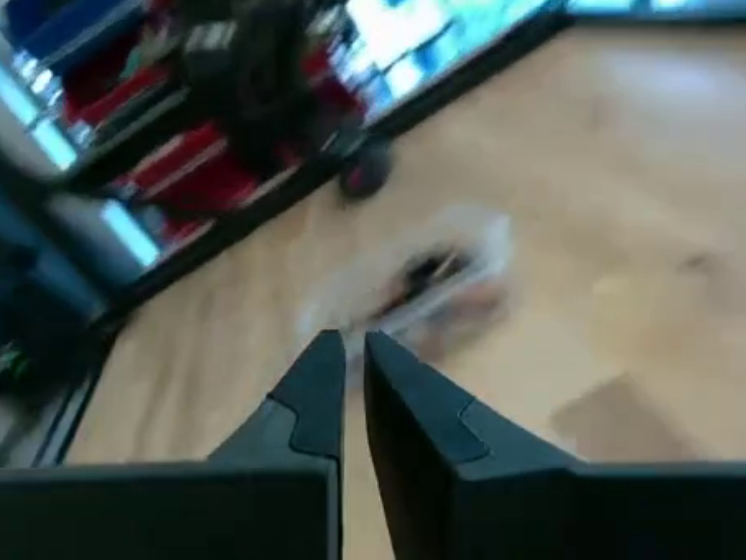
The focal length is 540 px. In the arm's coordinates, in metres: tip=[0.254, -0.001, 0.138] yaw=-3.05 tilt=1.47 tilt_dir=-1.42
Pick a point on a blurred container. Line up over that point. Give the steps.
Blurred container: at (427, 289)
Spot straight below the gripper: below the image
Offset right in the image ≈ -0.005 m
Offset up in the image ≈ 0.255 m
Image right, in the arm's axes = (cos(yaw), sin(yaw)) = (cos(-3.05), sin(-3.05)) = (-0.996, -0.091)
Image up, in the arm's axes = (-sin(yaw), cos(yaw)) = (0.091, -0.996)
Move = offset right × image right + offset up × image up = -0.005 × (-0.996, -0.091) + 0.255 × (0.091, -0.996) = (0.028, -0.254) m
New position = tip + move = (0.254, -0.001) + (0.028, -0.254) = (0.282, -0.255) m
Length of the move = √(0.028² + (-0.254)²) = 0.256 m
Lined up already (within 0.02 m)? 0.256 ≥ 0.02, so no
